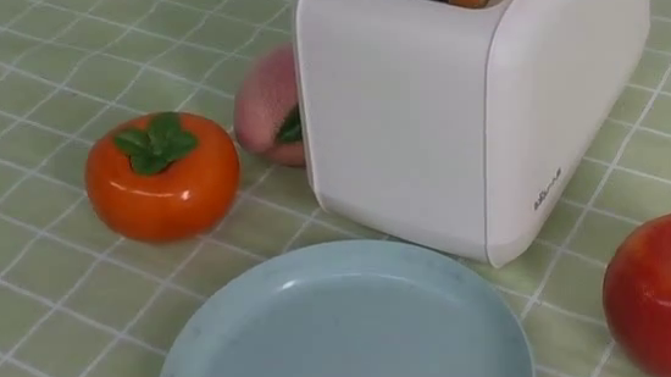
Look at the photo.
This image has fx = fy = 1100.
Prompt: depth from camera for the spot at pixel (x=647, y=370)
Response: around 52.9cm

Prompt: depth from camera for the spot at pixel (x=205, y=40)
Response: around 83.1cm

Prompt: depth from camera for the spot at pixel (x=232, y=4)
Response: around 86.3cm

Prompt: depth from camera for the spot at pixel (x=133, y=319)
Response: around 62.8cm

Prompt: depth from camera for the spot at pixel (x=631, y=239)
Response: around 53.2cm

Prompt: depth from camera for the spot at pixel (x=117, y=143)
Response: around 64.4cm

